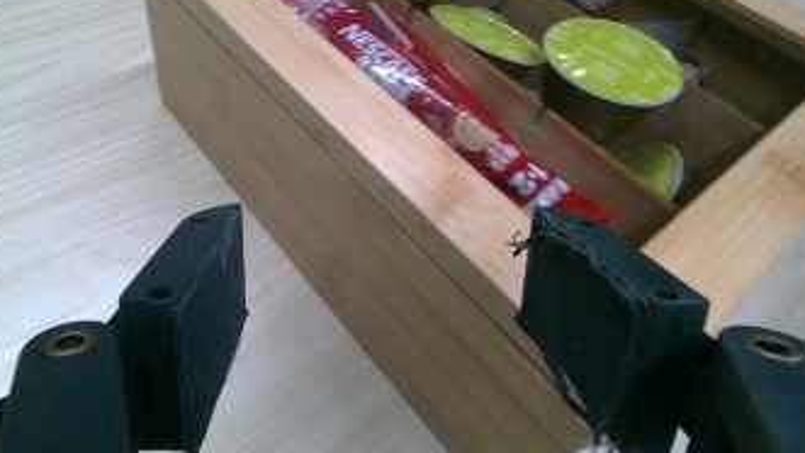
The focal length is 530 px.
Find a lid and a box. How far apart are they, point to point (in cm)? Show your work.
Lid: at (614, 62), depth ≈ 19.9 cm
Box: at (395, 225), depth ≈ 14.7 cm
Gap in the image plane ≈ 10.7 cm
Depth gap = 19.9 - 14.7 = 5.2 cm
Total distance = √(gap in the image plane² + depth gap²) = √(10.7² + 5.2²) = 11.9 cm
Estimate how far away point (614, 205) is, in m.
0.17
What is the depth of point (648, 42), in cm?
21.1
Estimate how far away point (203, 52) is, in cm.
20.0
